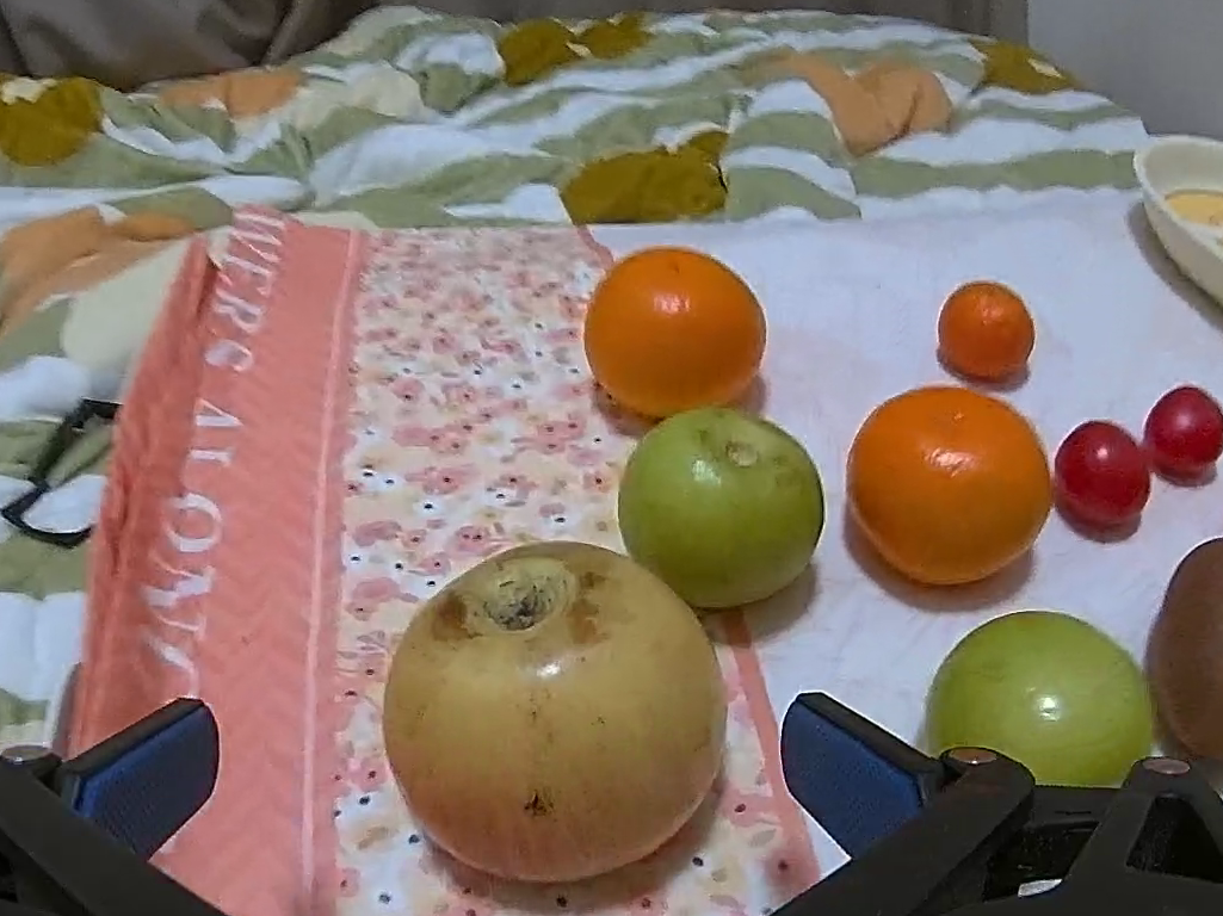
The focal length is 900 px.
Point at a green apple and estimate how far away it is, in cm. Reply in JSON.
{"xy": [723, 503], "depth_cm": 20.7}
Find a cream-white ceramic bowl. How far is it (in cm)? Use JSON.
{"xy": [1173, 165], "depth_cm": 36.0}
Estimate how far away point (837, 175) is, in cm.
74.1
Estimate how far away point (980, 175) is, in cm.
77.9
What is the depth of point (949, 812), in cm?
8.4
